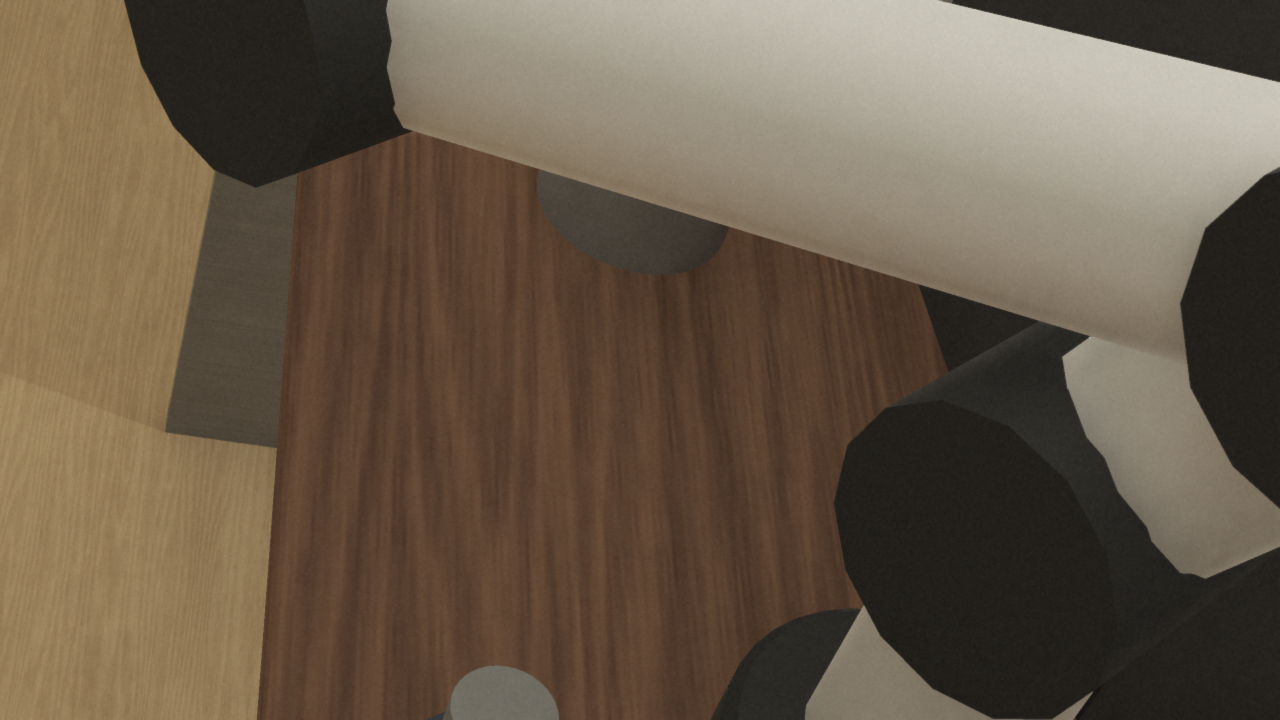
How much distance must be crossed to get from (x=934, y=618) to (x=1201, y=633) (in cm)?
19.4

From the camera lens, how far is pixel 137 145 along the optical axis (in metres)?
1.887

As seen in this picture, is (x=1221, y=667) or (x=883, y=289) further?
(x=883, y=289)

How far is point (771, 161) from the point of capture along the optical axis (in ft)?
1.874

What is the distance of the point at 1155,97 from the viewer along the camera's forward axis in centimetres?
53.1

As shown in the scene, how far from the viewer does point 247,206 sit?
4.981ft

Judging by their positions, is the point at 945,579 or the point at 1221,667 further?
the point at 1221,667

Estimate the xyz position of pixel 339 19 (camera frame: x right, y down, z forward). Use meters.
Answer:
(-0.083, -0.094, 0.611)

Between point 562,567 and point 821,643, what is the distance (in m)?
0.099

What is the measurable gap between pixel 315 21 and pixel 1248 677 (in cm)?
42.2

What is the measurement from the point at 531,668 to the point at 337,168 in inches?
9.84

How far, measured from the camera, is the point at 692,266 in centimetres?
91.7

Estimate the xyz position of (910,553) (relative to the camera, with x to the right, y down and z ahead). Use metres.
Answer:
(0.076, 0.054, 0.617)

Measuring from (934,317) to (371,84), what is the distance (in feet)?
1.226

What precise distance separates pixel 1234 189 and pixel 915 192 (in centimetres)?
7.9

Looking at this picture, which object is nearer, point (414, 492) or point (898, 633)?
point (898, 633)

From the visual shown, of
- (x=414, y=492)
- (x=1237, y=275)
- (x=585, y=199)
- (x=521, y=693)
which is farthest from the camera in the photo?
(x=585, y=199)

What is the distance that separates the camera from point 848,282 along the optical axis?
941 millimetres

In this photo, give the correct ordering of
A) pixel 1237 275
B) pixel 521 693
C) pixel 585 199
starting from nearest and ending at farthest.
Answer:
1. pixel 1237 275
2. pixel 521 693
3. pixel 585 199

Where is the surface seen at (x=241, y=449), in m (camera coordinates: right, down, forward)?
(-0.305, 0.068, 1.688)

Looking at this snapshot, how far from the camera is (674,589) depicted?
79.6cm

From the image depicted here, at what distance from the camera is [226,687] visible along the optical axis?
153.7 centimetres

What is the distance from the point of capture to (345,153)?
0.647 metres
